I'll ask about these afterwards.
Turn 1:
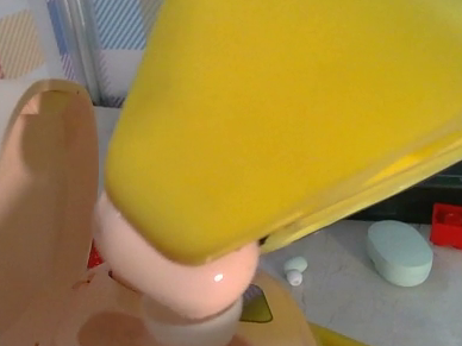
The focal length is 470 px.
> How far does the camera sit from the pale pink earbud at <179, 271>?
It's about 5.1 cm away.
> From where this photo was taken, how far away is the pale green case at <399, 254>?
Depth: 37.5 cm.
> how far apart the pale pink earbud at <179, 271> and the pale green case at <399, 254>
Straight line: 35.5 cm.
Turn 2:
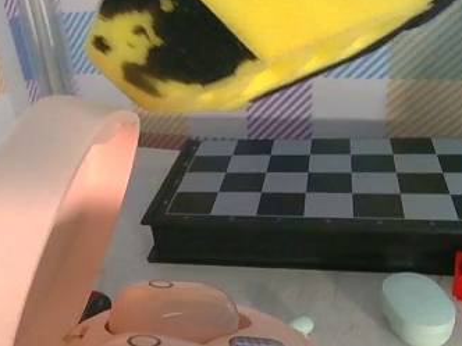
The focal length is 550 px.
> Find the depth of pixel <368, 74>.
Its depth is about 65.7 cm.
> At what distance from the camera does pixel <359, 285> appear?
43.8 cm from the camera.
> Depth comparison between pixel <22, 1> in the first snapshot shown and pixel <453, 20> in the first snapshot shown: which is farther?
Pixel <22, 1> in the first snapshot shown is further away.
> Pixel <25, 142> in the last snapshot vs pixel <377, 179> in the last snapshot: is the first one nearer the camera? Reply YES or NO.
YES
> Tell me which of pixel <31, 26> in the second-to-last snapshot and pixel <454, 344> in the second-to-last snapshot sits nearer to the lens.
Pixel <454, 344> in the second-to-last snapshot, by the look of it.
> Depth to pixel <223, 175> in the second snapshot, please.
It's 53.8 cm away.
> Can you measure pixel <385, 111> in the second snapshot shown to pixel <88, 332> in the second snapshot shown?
About 62.9 cm.
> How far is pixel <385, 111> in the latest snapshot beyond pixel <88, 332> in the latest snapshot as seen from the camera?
Pixel <385, 111> in the latest snapshot is 58.9 cm farther back.
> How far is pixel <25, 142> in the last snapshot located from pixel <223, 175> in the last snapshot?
About 47.6 cm, straight-line.
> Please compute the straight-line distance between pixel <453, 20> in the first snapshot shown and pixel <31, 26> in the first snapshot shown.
About 76.5 cm.
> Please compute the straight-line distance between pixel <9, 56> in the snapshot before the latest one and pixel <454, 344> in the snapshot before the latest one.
That's roughly 64.7 cm.
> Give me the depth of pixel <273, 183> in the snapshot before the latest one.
About 4.3 cm.
